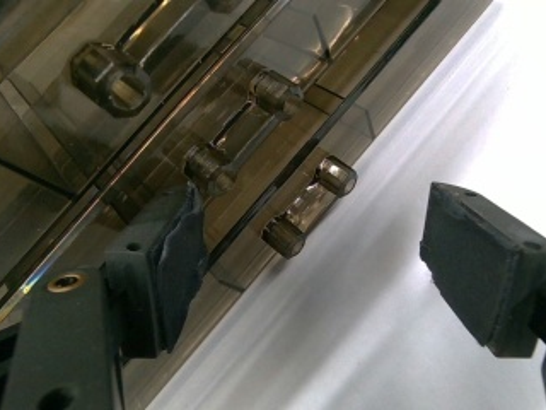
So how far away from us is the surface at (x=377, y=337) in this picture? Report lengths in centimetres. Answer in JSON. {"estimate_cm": 11.3}
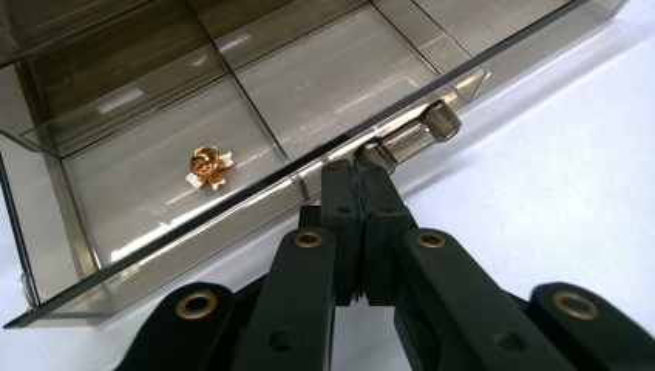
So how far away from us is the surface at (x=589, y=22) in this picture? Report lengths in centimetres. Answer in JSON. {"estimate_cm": 13.3}
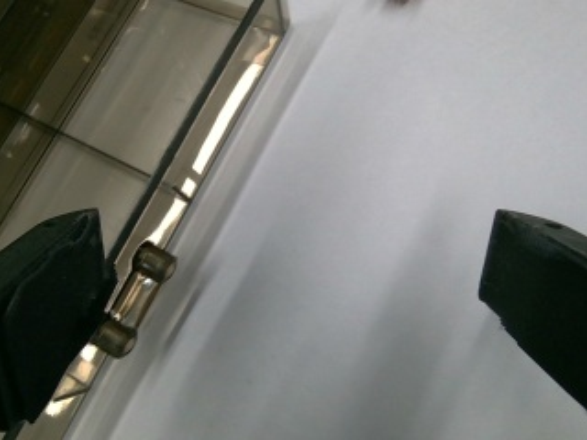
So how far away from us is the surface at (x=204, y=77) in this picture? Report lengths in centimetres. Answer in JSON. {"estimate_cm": 15.2}
